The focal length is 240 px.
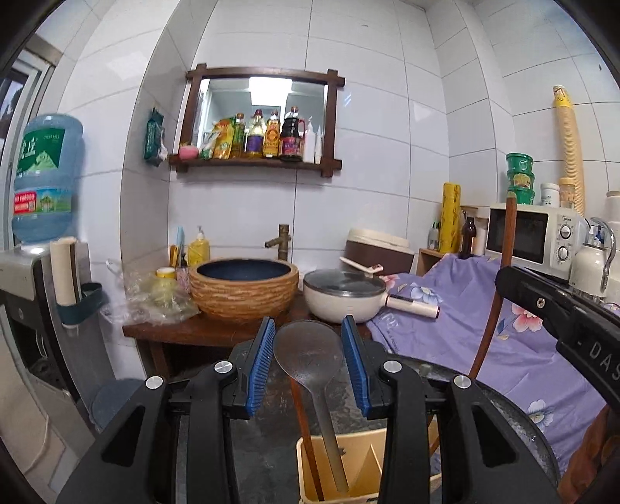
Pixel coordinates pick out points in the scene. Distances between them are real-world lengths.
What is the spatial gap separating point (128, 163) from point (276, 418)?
81.0 centimetres

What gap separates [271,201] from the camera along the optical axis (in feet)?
3.373

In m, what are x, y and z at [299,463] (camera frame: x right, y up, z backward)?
(-0.008, -0.162, -0.139)

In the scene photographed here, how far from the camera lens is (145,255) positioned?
74.9 cm

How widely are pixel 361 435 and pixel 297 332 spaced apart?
0.467 ft

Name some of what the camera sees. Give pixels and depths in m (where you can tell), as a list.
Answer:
- woven basin (244,289): 0.638 m
- metal spoon (310,361): 0.112 m
- cream utensil basket (362,465)
- water dispenser (43,186)
- wooden stand (174,335): 0.593 m
- brown chopstick (306,438): 0.160 m

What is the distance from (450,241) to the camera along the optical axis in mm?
1024

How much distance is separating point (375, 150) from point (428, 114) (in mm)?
480

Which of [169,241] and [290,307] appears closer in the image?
[290,307]

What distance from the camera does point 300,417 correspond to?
0.527ft

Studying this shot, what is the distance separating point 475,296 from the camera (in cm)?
74.7

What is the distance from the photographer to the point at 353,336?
99 millimetres

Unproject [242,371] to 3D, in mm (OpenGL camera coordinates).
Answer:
(-25, -41, -79)

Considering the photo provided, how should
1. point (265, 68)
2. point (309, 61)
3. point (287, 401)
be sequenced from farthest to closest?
point (309, 61) → point (265, 68) → point (287, 401)

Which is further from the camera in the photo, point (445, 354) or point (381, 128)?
point (381, 128)

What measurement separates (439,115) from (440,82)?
289mm

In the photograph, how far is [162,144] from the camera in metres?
0.667

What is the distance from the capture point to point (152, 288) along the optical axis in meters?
0.653
